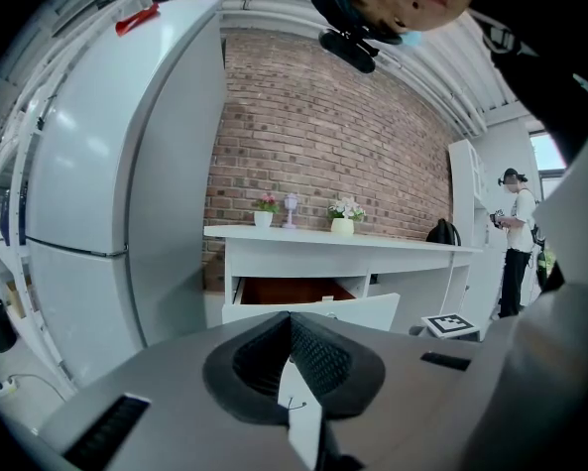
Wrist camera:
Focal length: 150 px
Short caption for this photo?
Gripper facing a white counter and brick wall
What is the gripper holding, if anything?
Nothing clearly; a white strip shows between its fingers
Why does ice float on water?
Ice is less dense than liquid water.
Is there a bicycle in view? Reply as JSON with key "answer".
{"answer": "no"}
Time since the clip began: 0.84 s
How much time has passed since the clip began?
0.84 s
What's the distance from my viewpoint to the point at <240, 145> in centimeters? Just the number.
75.5
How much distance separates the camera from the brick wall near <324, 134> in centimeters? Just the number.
86.4
